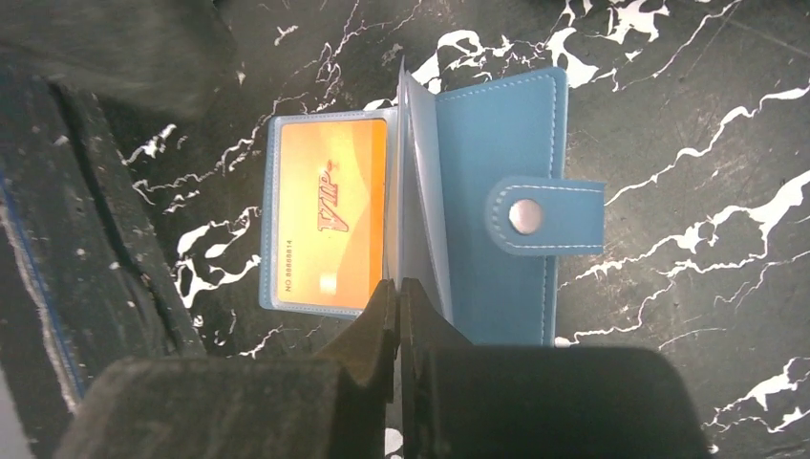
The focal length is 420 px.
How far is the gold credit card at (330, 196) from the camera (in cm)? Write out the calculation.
Real span ≈ 8.6 cm
Endpoints: (327, 306), (333, 122)
Span in pixels = √((333 - 327)² + (306 - 122)²) = 184 px
Distance from the camera = focal length × real span / span in pixels = 420 × 8.6 / 184 = 19.6 cm
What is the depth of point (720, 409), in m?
0.168
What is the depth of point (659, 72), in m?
0.176
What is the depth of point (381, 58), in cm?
21.1
